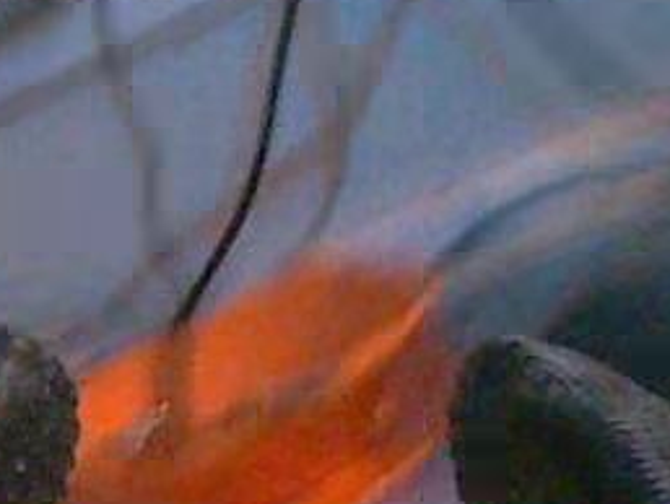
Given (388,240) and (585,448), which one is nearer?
(585,448)

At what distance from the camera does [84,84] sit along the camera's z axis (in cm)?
60.2

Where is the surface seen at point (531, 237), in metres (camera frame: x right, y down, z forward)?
(0.109, -0.007, 0.619)

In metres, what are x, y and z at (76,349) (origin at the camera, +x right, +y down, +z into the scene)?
(-0.162, 0.062, 0.636)

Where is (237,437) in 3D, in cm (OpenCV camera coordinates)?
(-3.5, 6.7, 37.1)

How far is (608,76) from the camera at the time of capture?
0.615 metres

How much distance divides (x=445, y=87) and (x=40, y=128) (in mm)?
237

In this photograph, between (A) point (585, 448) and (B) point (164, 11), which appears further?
(B) point (164, 11)

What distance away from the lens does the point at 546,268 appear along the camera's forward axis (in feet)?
1.883

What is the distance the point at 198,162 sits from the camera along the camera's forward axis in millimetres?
614

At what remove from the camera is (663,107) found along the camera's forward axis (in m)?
0.619

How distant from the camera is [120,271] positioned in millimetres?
626

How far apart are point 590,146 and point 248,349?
0.800 ft

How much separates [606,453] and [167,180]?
55.2cm

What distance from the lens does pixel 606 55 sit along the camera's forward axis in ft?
2.007

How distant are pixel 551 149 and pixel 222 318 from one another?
230mm

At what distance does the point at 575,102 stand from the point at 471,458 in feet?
1.768

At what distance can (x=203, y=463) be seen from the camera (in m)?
0.378

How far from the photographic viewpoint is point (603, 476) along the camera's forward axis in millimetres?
79
